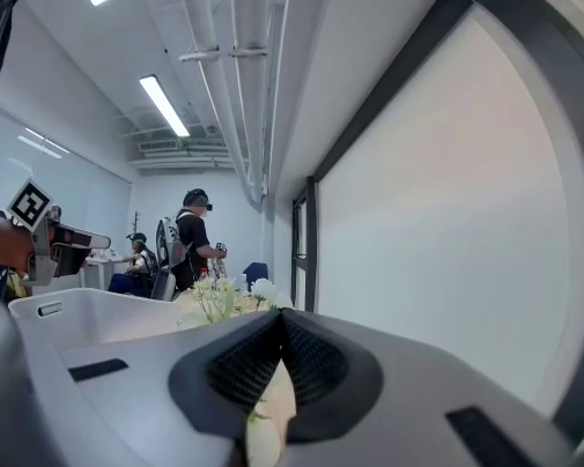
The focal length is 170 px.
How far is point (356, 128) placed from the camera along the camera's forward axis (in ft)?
2.714

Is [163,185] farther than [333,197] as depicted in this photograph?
Yes

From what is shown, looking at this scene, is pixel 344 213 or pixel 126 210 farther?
pixel 126 210

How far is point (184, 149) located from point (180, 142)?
0.550 ft

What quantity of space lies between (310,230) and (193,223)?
1.031m

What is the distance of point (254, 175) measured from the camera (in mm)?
2107

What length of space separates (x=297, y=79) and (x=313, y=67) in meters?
0.343

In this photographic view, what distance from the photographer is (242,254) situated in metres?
3.292

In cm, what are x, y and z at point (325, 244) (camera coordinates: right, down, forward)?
(28.1, 9.3, 145.2)

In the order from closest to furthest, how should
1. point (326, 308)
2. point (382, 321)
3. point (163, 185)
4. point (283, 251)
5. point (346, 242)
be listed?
point (382, 321), point (346, 242), point (326, 308), point (283, 251), point (163, 185)

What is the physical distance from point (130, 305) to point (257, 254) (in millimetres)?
3043

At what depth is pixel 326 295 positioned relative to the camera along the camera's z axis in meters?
1.379

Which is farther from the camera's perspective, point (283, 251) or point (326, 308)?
point (283, 251)

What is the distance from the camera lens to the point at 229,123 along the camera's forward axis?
3.657 ft

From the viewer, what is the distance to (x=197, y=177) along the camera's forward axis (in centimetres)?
333.0

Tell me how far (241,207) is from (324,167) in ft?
8.032

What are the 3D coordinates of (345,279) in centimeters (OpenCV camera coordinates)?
(34.2, 29.5, 109.2)

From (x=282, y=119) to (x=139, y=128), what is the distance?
11.036ft

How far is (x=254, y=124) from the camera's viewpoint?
1.120 m

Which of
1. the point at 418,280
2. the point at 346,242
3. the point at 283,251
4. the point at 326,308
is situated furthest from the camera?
the point at 283,251

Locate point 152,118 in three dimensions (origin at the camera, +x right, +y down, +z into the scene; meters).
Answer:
(-2.485, -2.036, 2.204)

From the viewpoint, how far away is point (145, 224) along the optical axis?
3007 mm

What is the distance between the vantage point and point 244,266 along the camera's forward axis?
10.707 feet
